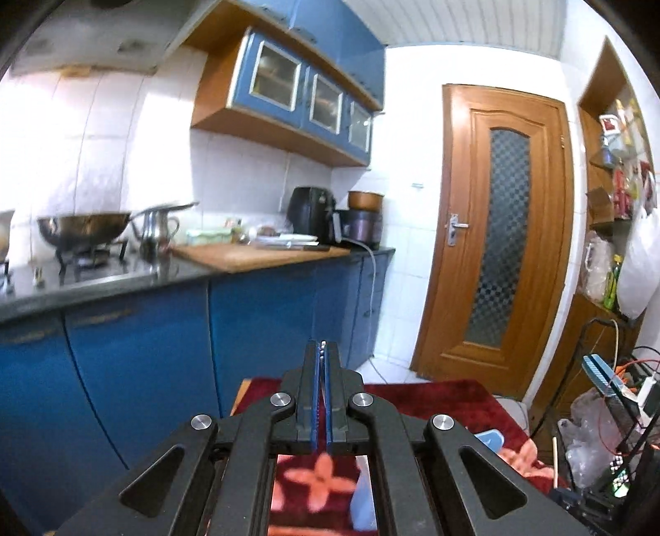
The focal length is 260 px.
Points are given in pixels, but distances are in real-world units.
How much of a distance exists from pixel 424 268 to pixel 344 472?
54.54 inches

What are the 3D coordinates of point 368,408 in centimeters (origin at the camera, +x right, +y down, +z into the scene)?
(1.2, 4.4, 7.1)

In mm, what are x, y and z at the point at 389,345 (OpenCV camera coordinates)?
(416, 535, 1686)

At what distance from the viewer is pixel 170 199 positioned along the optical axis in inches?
34.61

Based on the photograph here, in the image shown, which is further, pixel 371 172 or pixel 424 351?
pixel 371 172

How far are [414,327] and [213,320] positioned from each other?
132.0cm

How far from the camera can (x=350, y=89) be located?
1.23m

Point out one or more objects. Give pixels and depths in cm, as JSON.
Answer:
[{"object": "box", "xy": [489, 440], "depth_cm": 23.6}]

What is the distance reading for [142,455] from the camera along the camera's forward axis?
0.41 meters

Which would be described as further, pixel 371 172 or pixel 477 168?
pixel 371 172

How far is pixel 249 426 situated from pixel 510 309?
157.0 cm

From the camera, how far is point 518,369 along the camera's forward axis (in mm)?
1170

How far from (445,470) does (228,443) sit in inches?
2.42

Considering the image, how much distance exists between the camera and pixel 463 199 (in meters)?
1.25

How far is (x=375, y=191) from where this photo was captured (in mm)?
1621

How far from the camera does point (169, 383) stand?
50.8 centimetres

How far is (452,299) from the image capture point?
1.35 metres

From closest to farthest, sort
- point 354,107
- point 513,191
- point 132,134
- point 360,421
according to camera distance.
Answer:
point 360,421 → point 132,134 → point 513,191 → point 354,107
